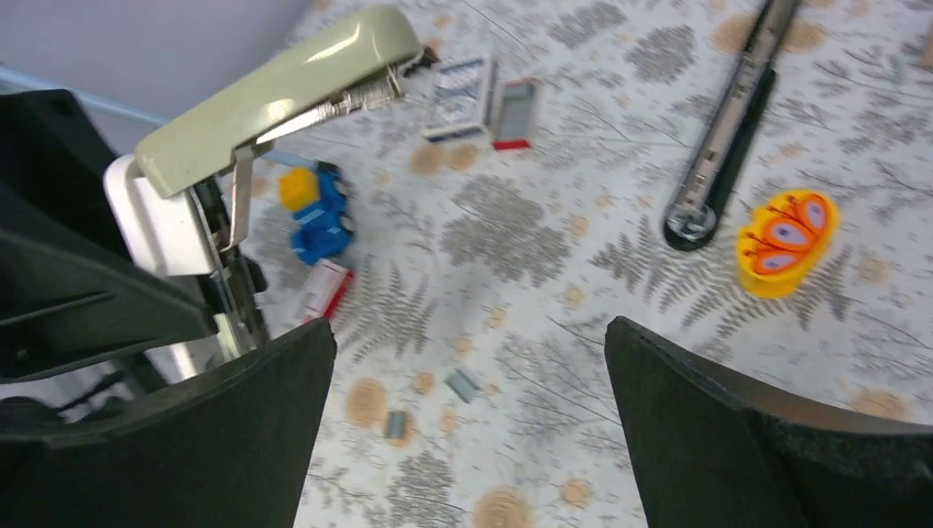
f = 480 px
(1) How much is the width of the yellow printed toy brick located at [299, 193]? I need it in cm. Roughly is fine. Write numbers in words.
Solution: four centimetres
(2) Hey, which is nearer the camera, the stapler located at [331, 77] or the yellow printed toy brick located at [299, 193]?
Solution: the stapler
